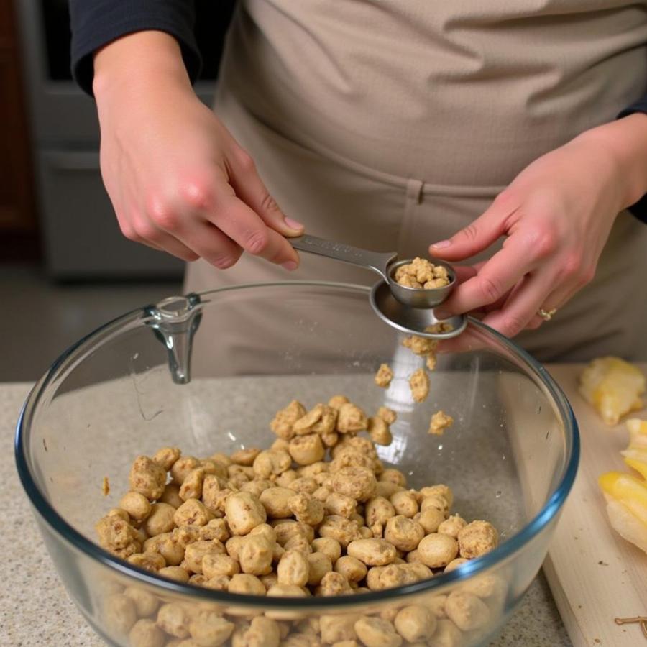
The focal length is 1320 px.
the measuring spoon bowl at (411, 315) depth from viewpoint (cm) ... 69.4
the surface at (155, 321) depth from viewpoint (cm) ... 69.9
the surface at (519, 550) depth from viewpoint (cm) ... 55.6
